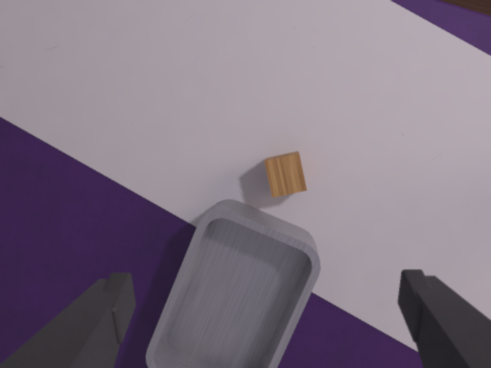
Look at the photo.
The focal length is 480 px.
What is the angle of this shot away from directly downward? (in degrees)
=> 8°
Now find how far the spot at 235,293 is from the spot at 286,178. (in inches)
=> 5 inches
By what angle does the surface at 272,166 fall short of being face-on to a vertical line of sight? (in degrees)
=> 0°
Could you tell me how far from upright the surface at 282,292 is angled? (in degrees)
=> 90°
